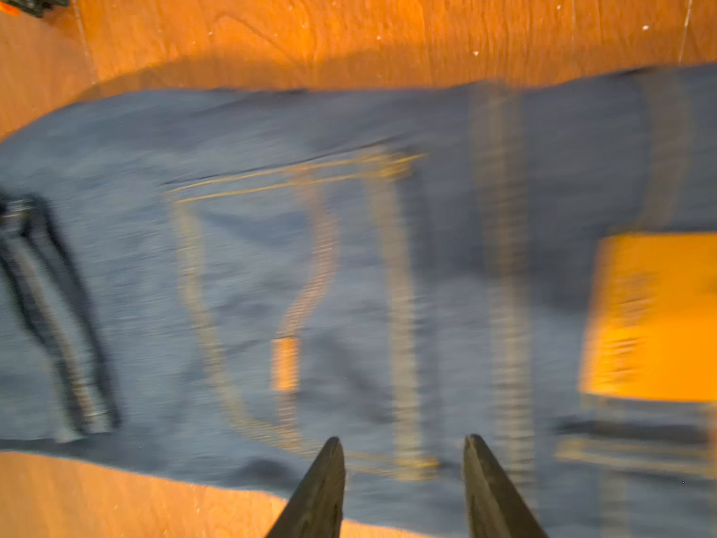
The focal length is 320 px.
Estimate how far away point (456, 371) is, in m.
0.153
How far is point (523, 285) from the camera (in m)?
0.142
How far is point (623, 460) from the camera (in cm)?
14.4
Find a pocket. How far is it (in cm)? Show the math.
Location: (295, 261)
Opposite edges: (293, 163), (308, 456)
Size in pixels = sqrt((308 - 293)**2 + (456 - 163)**2) = 293 px
True size ~ 16.0 cm
Depth = focal length * true size / size in pixels = 320 * 16.0 / 293 = 17.5 cm
